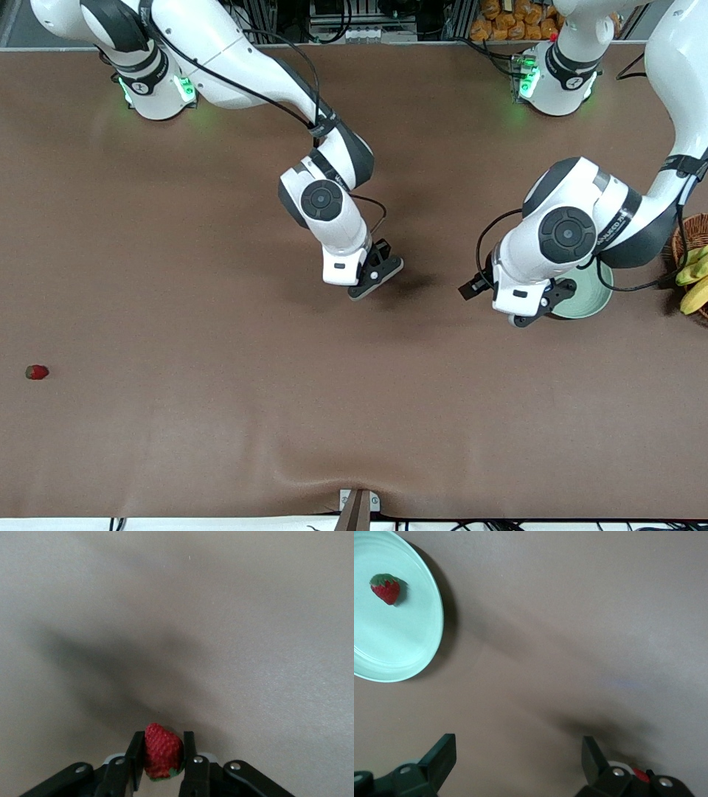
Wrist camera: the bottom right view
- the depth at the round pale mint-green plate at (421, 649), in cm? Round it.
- It's roughly 30cm from the lens.
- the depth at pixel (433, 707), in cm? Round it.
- It's roughly 34cm from the lens.
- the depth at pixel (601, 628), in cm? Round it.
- It's roughly 27cm from the lens.
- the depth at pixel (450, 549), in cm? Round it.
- It's roughly 26cm from the lens.
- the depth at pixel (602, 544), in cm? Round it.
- It's roughly 25cm from the lens.
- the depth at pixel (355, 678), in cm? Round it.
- It's roughly 33cm from the lens.
